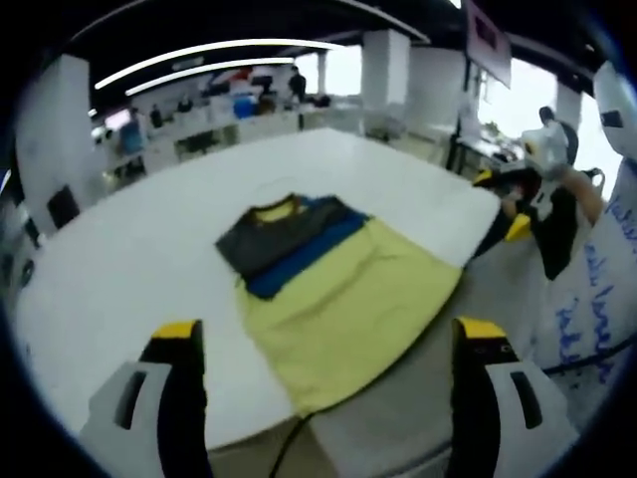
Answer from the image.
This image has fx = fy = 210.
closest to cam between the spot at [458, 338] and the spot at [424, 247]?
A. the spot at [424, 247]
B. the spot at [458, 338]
B
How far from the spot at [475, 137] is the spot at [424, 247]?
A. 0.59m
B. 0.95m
B
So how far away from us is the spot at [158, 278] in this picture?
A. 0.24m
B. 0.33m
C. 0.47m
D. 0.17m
B
